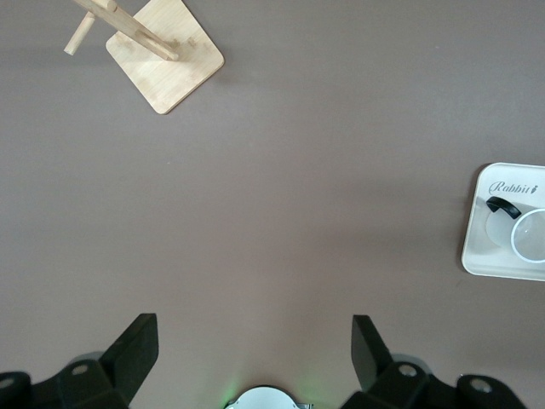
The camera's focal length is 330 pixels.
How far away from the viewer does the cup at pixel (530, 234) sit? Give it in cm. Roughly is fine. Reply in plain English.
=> It's about 62 centimeters away.
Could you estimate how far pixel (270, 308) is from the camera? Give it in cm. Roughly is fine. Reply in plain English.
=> It's roughly 69 centimeters from the lens.
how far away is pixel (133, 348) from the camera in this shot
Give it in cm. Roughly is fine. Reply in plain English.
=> Estimated at 13 centimeters.
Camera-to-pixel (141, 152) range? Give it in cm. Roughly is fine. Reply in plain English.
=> 64 centimeters or so.
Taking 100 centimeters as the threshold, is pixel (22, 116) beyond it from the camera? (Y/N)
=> N
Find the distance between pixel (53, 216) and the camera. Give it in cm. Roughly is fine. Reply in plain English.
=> It's roughly 67 centimeters from the lens.
